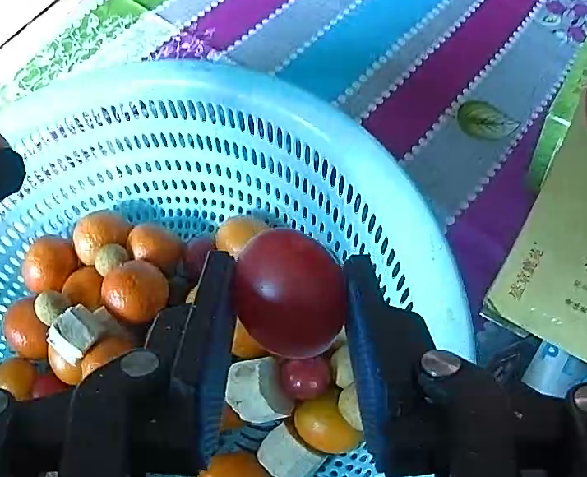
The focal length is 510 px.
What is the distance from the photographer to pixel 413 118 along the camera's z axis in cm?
36.8

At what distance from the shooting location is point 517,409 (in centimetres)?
7.4

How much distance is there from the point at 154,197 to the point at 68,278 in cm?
8.5

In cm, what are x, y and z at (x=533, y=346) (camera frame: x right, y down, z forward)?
(10.9, 5.4, 21.2)

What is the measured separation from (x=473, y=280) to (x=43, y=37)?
483mm

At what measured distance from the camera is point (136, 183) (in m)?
0.34

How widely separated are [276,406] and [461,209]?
7.16 inches

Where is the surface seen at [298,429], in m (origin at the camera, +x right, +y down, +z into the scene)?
(0.003, 0.101, 0.254)

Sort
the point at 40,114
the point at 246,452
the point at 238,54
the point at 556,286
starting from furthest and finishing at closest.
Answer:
1. the point at 238,54
2. the point at 40,114
3. the point at 246,452
4. the point at 556,286

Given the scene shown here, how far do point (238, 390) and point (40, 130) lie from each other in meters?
0.20

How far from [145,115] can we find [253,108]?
7.9cm

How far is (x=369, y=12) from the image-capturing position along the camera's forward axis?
42.0 cm

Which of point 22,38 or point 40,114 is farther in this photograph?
point 22,38

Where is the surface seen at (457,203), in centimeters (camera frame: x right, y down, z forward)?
(11.2, -2.1, 33.4)

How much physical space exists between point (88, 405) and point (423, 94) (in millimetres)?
358

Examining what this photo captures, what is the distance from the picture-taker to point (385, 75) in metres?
0.39

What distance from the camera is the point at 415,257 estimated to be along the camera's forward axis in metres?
0.21

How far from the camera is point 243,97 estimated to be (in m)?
0.27

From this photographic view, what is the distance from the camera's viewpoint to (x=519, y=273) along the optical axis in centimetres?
21.7

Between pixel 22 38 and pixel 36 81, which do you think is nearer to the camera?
pixel 36 81

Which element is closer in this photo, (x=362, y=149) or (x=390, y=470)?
(x=390, y=470)

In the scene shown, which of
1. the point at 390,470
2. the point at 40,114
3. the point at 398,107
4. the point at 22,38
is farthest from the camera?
the point at 22,38

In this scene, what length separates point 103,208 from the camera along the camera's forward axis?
13.81 inches
